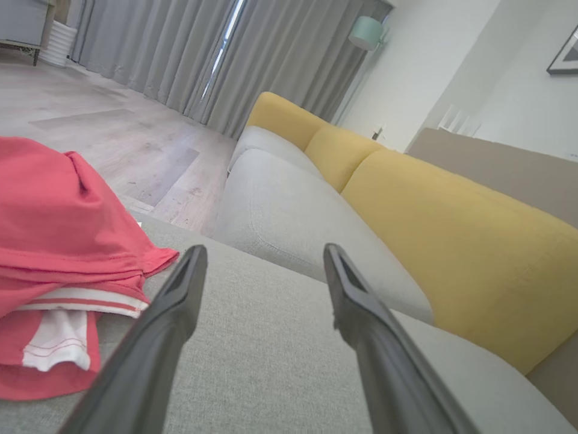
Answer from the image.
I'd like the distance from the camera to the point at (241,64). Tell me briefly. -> Looks like 3.32 meters.
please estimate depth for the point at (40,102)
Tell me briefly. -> 1.56 meters.
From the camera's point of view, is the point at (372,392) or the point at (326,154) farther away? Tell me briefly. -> The more distant is the point at (326,154).
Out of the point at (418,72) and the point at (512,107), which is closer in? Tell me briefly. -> The point at (512,107) sits closer.
